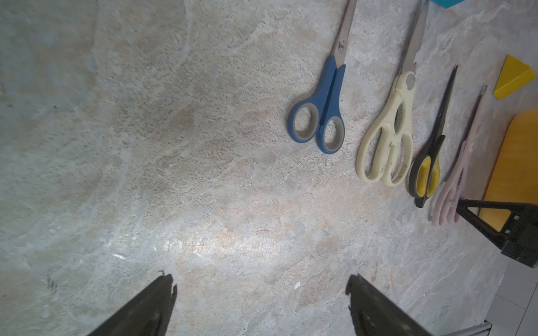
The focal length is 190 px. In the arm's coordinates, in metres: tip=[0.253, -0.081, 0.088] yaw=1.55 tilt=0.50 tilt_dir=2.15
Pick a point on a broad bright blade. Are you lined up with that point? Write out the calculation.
Broad bright blade: pixel (408, 67)
Going straight down, the gripper lands at: (225, 220)
Offset right in the image ≈ 0.206 m
Offset up in the image ≈ 0.137 m
Image right, in the arm's axes = (cos(yaw), sin(yaw)) = (cos(1.55), sin(1.55)) = (0.021, 1.000)
Image up, in the arm's axes = (-sin(yaw), cos(yaw)) = (-1.000, 0.021)
Move = offset right × image right + offset up × image up = 0.206 × (0.021, 1.000) + 0.137 × (-1.000, 0.021) = (-0.133, 0.209) m
Target = tip + move = (0.253, -0.081) + (-0.133, 0.209) = (0.120, 0.128) m
Length of the move = √((-0.133)² + 0.209²) = 0.248 m
Lined up (within 0.02 m)? 0.248 ≥ 0.02, so no
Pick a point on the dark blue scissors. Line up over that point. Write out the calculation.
Dark blue scissors: pixel (322, 103)
Going straight down, the gripper lands at: (225, 220)
Offset right in the image ≈ 0.091 m
Offset up in the image ≈ 0.096 m
Image right, in the arm's axes = (cos(yaw), sin(yaw)) = (cos(1.55), sin(1.55)) = (0.021, 1.000)
Image up, in the arm's axes = (-sin(yaw), cos(yaw)) = (-1.000, 0.021)
Move = offset right × image right + offset up × image up = 0.091 × (0.021, 1.000) + 0.096 × (-1.000, 0.021) = (-0.094, 0.093) m
Target = tip + move = (0.253, -0.081) + (-0.094, 0.093) = (0.159, 0.012) m
Length of the move = √((-0.094)² + 0.093²) = 0.132 m
Lined up already (within 0.02 m)? 0.132 ≥ 0.02, so no
